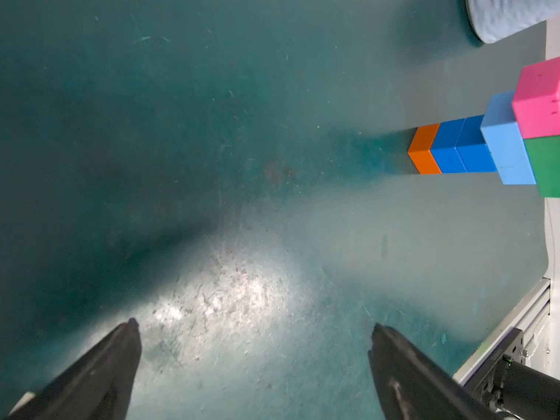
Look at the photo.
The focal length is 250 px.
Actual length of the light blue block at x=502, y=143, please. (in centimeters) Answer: Maybe 6.6 centimeters.
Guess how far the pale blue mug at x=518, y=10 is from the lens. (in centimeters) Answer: 24.8 centimeters, roughly.
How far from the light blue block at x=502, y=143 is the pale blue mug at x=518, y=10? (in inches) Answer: The distance is about 7.2 inches.
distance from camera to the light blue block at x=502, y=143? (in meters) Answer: Maybe 0.175 meters.
